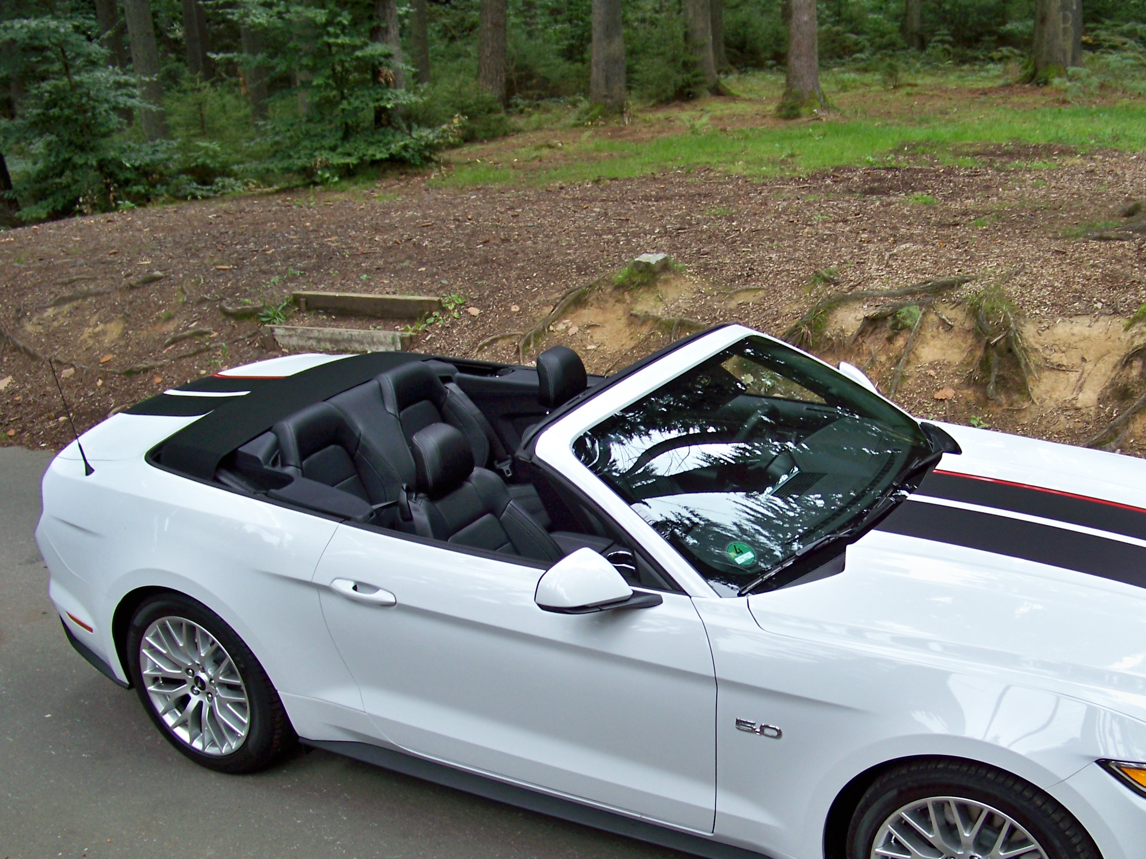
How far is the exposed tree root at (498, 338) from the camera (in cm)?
854.4
